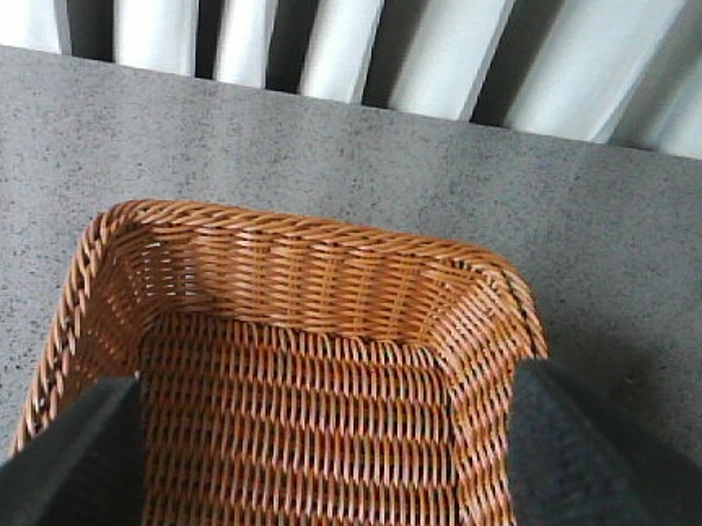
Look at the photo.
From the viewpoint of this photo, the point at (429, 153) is 0.627 m away.
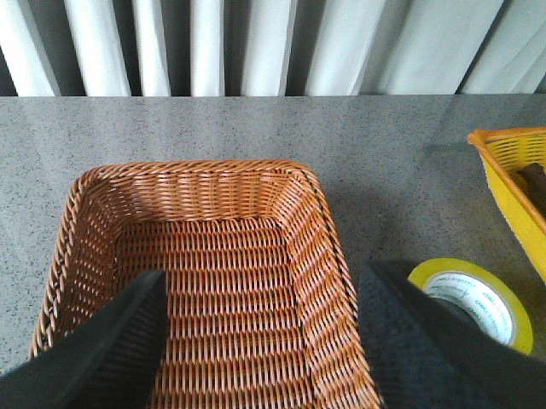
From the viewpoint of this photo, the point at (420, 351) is 0.080 m away.
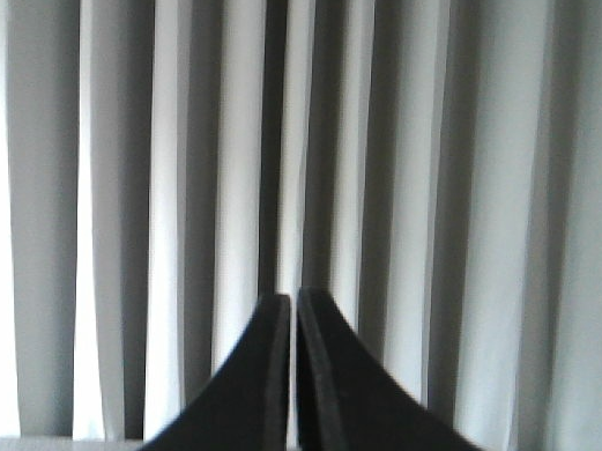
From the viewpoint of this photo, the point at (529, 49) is 0.692 m away.
